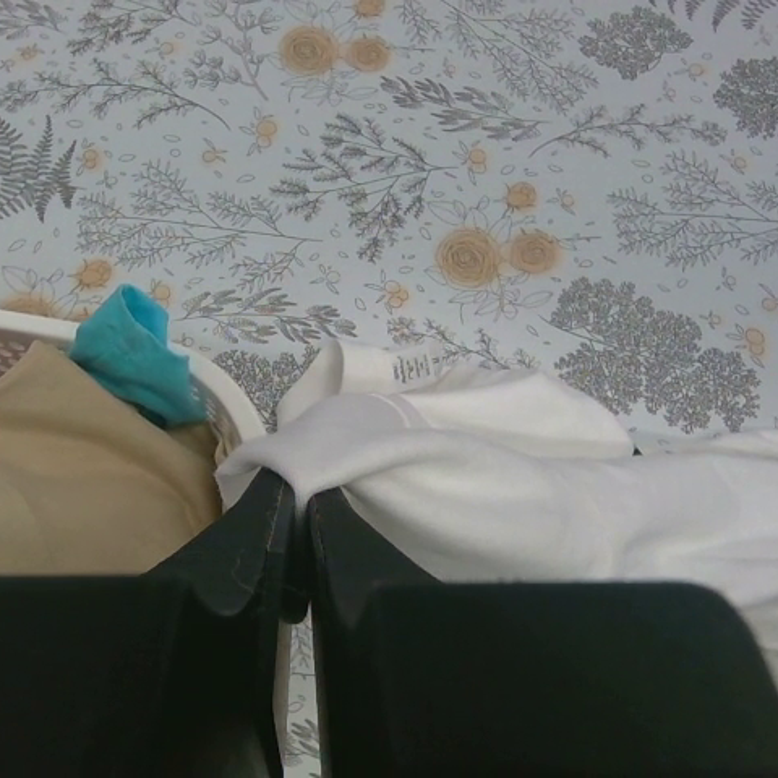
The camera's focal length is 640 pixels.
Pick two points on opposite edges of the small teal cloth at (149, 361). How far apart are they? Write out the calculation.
Physical size ≈ 7.3 cm
Opposite edges: (94, 313), (207, 411)
Size in the image = √((207 - 94)² + (411 - 313)²) = 150 px
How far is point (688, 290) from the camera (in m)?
0.388
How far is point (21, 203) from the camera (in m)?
0.408
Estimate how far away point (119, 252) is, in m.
0.400
